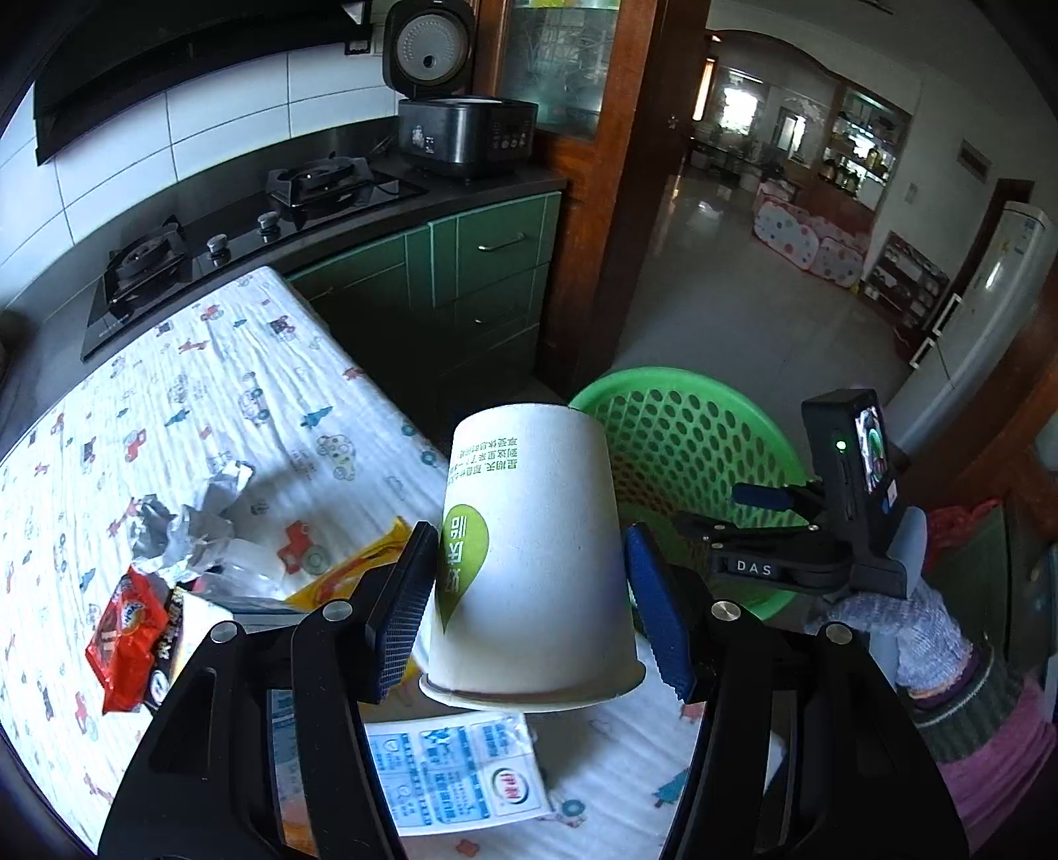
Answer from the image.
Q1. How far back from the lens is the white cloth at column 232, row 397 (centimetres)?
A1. The white cloth at column 232, row 397 lies at roughly 31.1 centimetres from the camera.

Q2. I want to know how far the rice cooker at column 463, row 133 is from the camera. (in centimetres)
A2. The camera is separated from the rice cooker at column 463, row 133 by 67.9 centimetres.

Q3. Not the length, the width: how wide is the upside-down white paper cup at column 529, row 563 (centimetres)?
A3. To grasp the upside-down white paper cup at column 529, row 563, the gripper must open about 5.1 centimetres.

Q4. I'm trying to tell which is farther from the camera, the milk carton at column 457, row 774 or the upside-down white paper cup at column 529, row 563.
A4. In terms of distance to the camera, between the milk carton at column 457, row 774 and the upside-down white paper cup at column 529, row 563 the larger belongs to the milk carton.

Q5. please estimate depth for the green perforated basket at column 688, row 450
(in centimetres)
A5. The distance from the camera to the green perforated basket at column 688, row 450 is 47.5 centimetres.

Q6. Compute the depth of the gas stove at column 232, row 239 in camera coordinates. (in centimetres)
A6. From where the picture was taken, the gas stove at column 232, row 239 is about 56.5 centimetres away.

